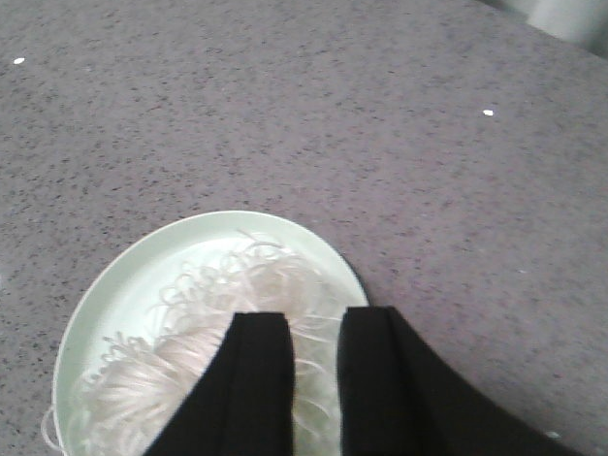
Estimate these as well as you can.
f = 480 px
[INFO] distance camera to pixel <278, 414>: 8 centimetres
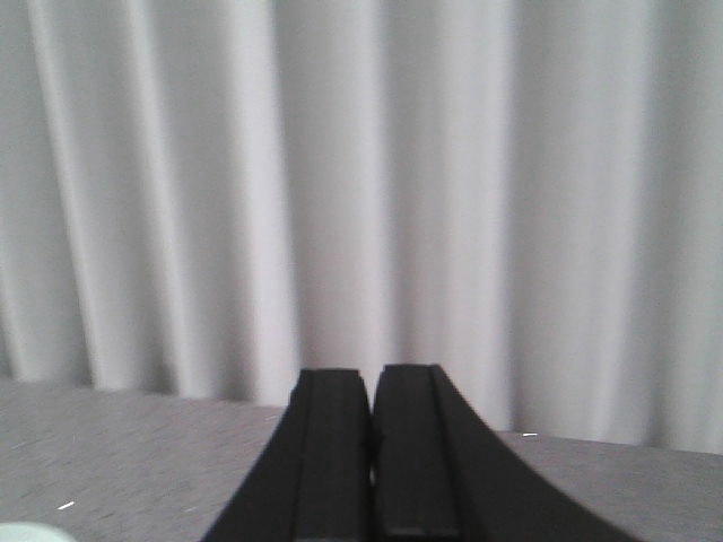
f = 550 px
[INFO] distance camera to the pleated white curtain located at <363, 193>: 65 centimetres
